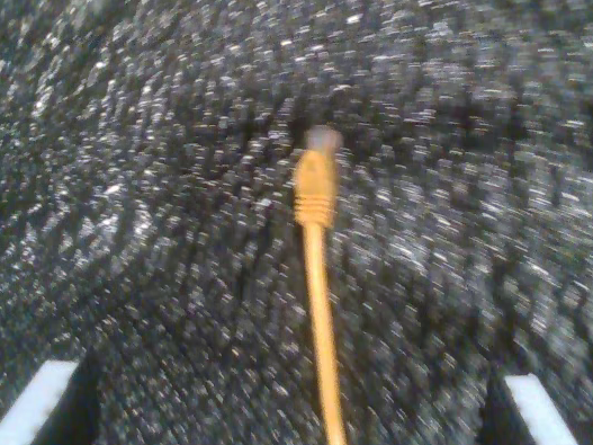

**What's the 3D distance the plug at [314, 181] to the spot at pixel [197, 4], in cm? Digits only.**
8.3

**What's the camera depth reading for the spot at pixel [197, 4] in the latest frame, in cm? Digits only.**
26.5

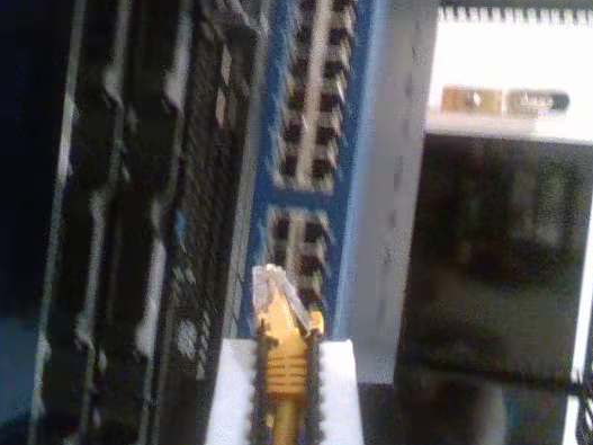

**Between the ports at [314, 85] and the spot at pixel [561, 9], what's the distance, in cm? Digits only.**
73.8

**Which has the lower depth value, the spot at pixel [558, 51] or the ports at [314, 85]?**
ports at [314, 85]

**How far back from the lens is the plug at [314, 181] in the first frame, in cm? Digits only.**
25.7

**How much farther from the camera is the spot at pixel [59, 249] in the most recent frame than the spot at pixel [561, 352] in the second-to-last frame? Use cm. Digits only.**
4.1

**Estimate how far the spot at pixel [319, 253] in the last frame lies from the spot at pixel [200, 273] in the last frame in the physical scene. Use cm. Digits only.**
5.0

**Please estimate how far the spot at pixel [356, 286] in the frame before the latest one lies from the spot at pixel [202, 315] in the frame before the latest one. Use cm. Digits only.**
5.8

